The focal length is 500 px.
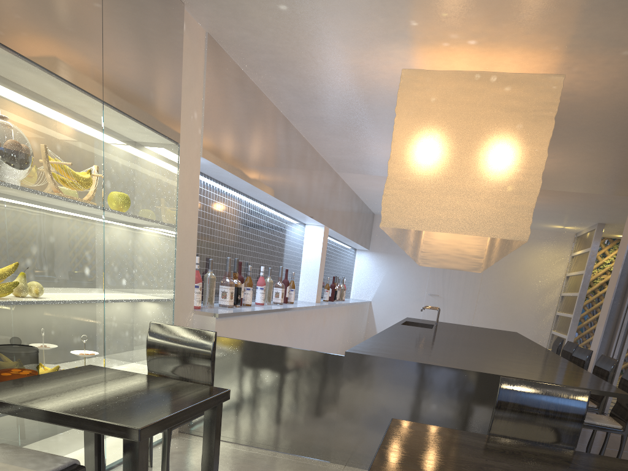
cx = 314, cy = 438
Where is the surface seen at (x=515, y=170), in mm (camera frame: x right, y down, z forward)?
(570, -757, 1428)

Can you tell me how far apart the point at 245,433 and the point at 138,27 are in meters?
1.11

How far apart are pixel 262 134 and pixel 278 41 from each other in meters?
0.51

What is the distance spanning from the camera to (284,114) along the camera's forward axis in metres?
2.17

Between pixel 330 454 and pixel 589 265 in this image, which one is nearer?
pixel 330 454

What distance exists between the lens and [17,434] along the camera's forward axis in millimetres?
1065

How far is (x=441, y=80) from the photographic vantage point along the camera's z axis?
1.41m

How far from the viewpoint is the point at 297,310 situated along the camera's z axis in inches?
105

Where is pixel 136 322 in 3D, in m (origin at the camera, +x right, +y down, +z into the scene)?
(-0.49, -0.32, 1.40)

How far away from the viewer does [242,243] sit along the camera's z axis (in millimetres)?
2329

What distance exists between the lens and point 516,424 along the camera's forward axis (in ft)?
3.79

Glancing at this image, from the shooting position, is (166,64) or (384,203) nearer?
(166,64)

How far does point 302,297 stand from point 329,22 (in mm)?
2002

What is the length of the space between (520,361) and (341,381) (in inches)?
29.6

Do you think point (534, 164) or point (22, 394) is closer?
point (22, 394)

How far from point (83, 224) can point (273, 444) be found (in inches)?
33.7

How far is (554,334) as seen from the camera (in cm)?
460

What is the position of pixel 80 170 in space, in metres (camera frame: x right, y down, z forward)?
(-0.51, -0.58, 1.10)

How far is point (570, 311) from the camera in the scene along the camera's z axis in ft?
13.9

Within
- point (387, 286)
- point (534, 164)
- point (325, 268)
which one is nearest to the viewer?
point (534, 164)

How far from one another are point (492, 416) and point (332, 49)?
3.98ft

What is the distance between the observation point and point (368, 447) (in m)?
1.63

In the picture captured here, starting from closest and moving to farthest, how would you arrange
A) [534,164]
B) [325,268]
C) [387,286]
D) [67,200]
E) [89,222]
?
[67,200], [89,222], [534,164], [325,268], [387,286]
